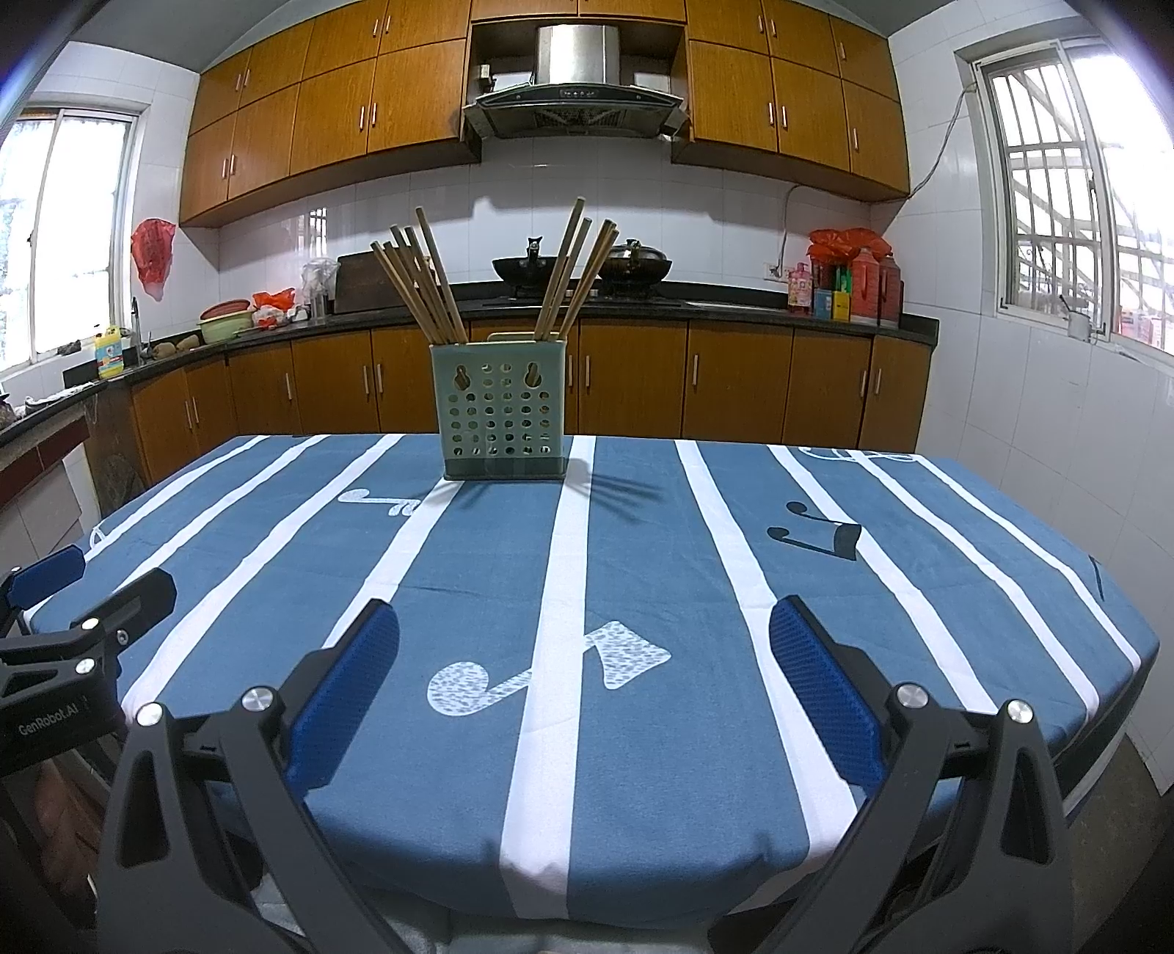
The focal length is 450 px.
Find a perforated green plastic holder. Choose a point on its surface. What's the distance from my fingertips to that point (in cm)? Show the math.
Where the fingertips would meet: at (588, 603), depth ~ 12.9 cm
Perforated green plastic holder: at (499, 389), depth ~ 43.1 cm
Ahead = object depth - fingertip depth = 43.1 - 12.9 = 30.2 cm
Right of the fingertips ~ -8.5 cm
Down from the fingertips ~ -12.4 cm
Total distance = sqrt(ahead**2 + right**2 + down**2) = sqrt(30.2**2 + (-8.5)**2 + (-12.4)**2) = 33.7 cm
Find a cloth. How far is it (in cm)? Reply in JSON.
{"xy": [585, 737], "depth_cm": 19.3}
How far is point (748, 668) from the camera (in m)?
0.233
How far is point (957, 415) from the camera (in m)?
1.396
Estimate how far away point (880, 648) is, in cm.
23.2
